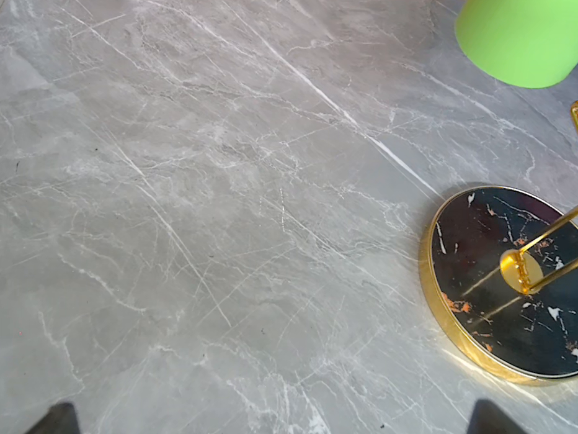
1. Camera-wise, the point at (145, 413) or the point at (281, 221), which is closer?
the point at (145, 413)
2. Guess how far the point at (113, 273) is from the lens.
32.9 centimetres
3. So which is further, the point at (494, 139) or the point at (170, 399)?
the point at (494, 139)
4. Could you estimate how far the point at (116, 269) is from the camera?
33.1 centimetres
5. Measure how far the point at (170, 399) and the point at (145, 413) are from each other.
1.8 centimetres
